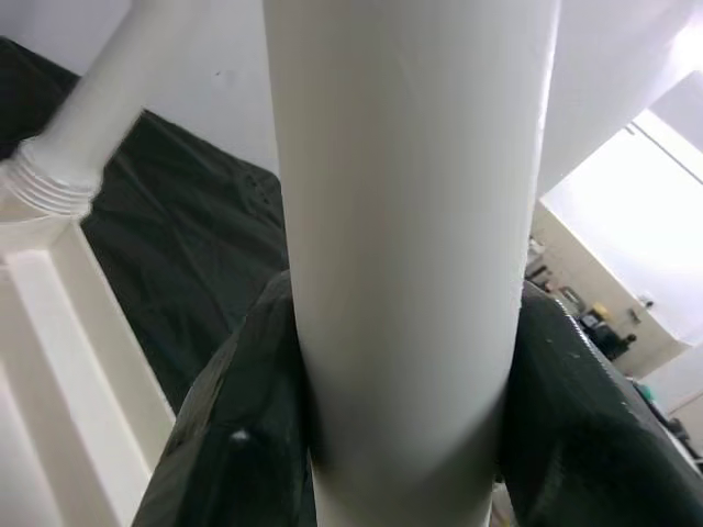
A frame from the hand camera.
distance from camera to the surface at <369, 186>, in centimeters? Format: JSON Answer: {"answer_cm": 5.4}
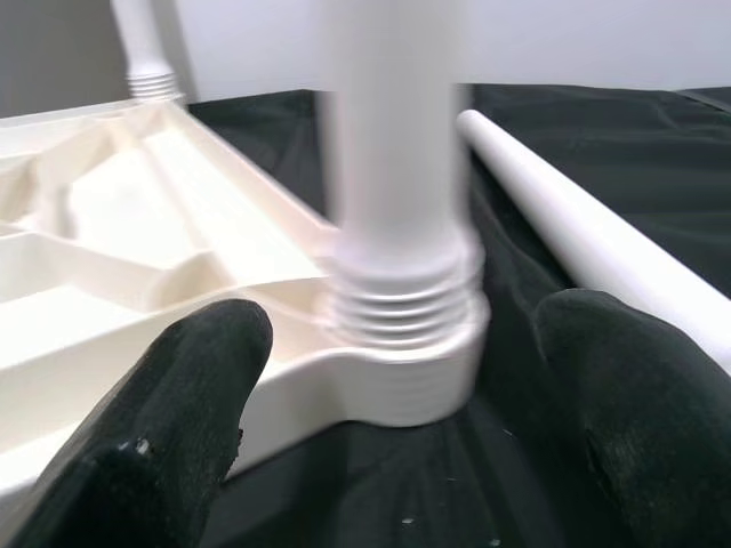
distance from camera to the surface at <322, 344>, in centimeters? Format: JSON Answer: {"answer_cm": 13.5}
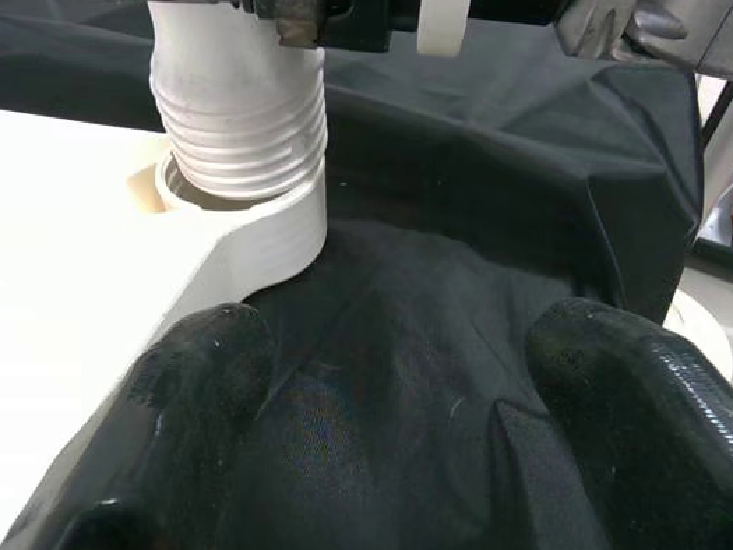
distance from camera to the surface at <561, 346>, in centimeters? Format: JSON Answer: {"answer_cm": 8.9}
